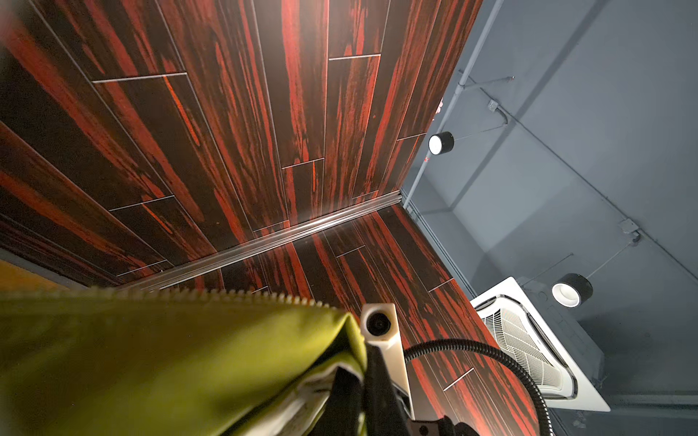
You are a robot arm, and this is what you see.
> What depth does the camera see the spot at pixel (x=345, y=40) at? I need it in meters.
Estimated at 0.432 m.
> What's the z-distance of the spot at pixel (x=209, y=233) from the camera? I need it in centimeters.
I'd say 65.7 cm.
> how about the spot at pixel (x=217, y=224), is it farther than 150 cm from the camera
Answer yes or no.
No.
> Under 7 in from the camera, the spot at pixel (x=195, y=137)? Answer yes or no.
No.
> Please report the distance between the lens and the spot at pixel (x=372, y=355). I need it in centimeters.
Depth: 8.7 cm.
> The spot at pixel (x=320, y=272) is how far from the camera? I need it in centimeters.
It's roughly 78.5 cm from the lens.
